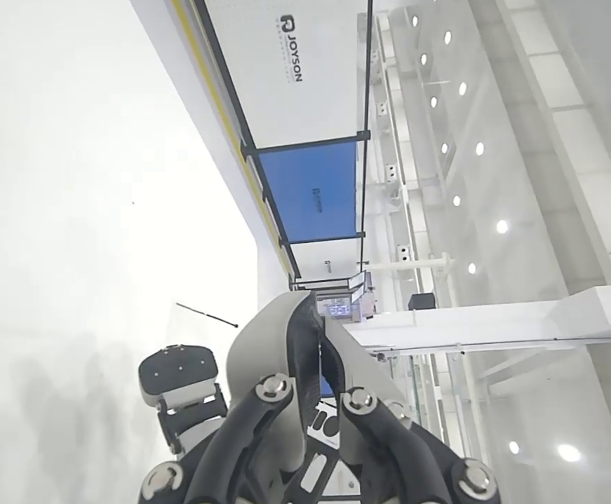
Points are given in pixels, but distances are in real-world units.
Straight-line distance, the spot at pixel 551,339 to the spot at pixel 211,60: 3.76 m.
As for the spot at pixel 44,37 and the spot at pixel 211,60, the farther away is the spot at pixel 211,60.
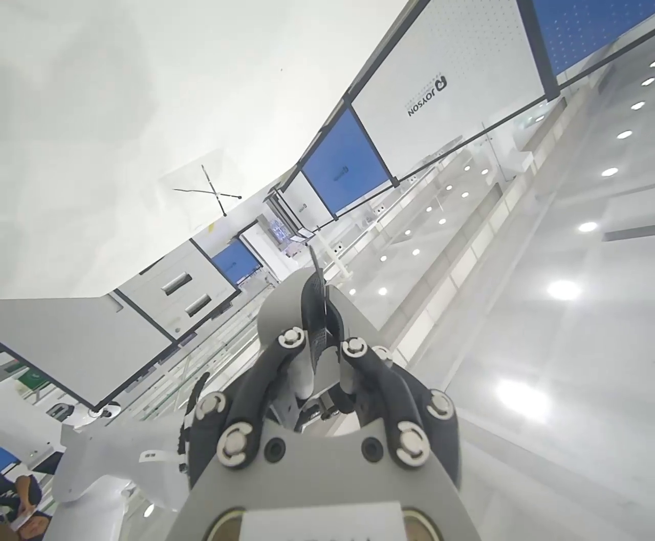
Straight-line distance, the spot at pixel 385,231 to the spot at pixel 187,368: 5.41 m.
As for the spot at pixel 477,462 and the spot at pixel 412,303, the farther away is the spot at pixel 412,303.
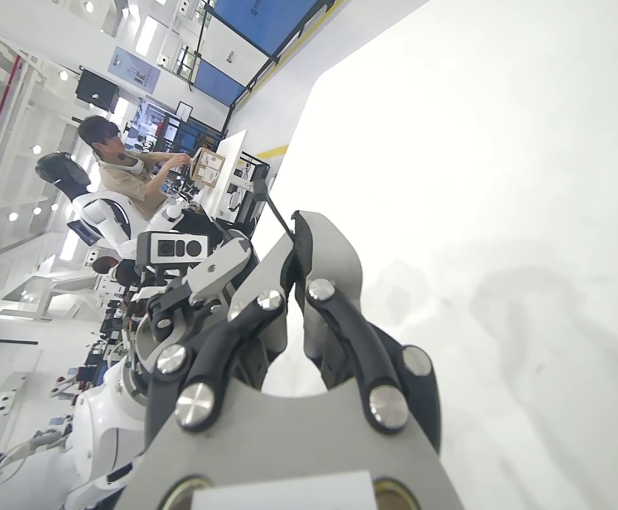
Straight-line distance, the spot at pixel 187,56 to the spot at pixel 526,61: 5.48 m.
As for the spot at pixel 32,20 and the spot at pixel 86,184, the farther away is the spot at pixel 32,20.
